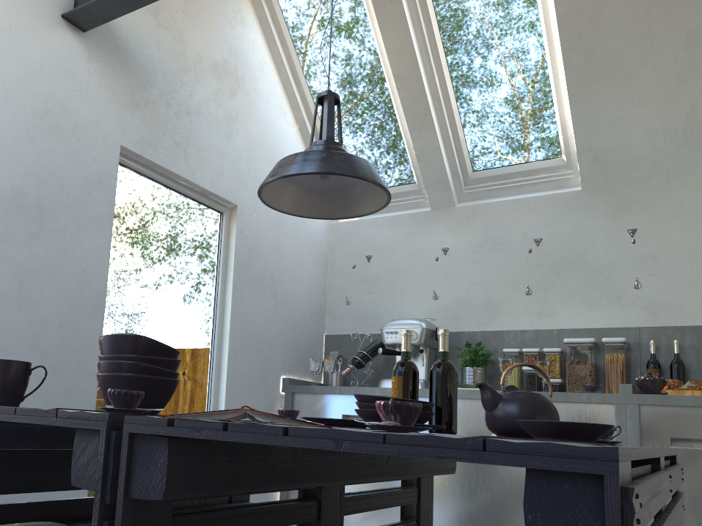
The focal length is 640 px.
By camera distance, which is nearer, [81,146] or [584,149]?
[81,146]

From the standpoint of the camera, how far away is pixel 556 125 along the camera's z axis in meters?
4.30

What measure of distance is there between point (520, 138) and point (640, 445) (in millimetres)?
2068

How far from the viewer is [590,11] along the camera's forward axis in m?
3.74

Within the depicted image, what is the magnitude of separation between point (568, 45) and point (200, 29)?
2084 millimetres

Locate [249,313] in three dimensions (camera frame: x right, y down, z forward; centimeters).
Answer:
(-65, 32, 403)

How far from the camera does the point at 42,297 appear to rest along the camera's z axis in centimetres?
267

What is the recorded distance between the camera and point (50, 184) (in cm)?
278

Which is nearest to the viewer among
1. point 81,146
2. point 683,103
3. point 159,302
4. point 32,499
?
point 32,499

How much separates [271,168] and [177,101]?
3.10 feet

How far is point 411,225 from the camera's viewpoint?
4.77m

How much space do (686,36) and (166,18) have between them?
8.97ft

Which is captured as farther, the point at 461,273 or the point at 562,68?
the point at 461,273

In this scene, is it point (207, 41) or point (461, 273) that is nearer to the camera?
point (207, 41)

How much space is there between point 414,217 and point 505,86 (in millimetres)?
1049

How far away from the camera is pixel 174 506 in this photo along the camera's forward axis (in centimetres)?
223

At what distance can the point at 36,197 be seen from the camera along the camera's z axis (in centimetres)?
270

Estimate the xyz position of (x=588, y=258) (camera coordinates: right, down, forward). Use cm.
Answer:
(144, -1, 416)

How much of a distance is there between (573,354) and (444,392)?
209 cm

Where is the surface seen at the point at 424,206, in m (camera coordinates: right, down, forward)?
(0.53, -0.41, 4.82)

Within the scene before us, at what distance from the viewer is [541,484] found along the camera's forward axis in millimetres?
754

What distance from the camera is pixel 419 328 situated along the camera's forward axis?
13.5ft

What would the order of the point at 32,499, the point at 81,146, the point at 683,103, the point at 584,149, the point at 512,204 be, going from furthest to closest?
1. the point at 512,204
2. the point at 584,149
3. the point at 683,103
4. the point at 81,146
5. the point at 32,499
